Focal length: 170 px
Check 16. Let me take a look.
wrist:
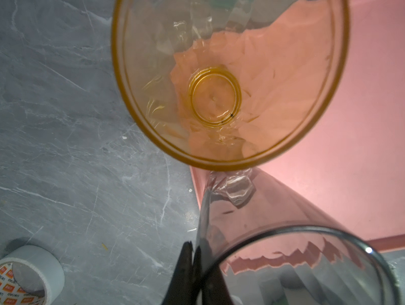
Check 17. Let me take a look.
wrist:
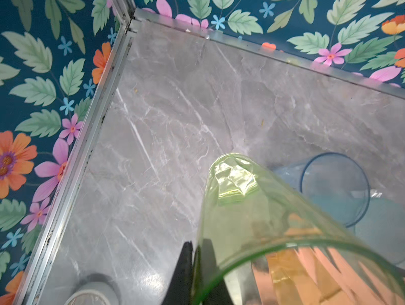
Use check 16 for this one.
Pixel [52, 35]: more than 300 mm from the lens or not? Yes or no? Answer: No.
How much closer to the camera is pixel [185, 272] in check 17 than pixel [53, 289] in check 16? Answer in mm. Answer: 158 mm.
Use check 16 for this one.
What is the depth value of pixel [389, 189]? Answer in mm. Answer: 207 mm.
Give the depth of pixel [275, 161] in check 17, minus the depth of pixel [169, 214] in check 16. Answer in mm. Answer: 124 mm.
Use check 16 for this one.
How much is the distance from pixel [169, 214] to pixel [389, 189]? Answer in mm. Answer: 269 mm.
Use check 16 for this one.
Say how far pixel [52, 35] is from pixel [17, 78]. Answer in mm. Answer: 69 mm.
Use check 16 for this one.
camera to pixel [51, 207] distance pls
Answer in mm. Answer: 232 mm.
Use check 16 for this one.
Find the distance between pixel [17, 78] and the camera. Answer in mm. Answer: 206 mm.
